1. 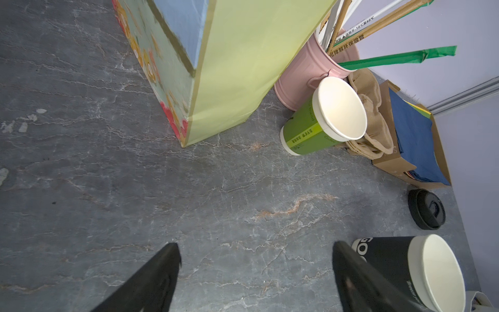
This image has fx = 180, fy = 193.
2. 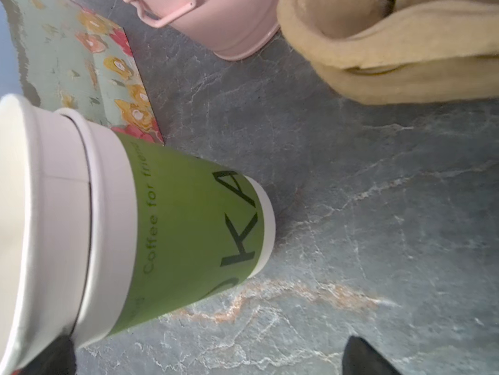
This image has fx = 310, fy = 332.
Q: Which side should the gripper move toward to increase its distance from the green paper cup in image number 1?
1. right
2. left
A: 2
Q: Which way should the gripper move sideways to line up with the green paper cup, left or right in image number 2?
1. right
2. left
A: 2
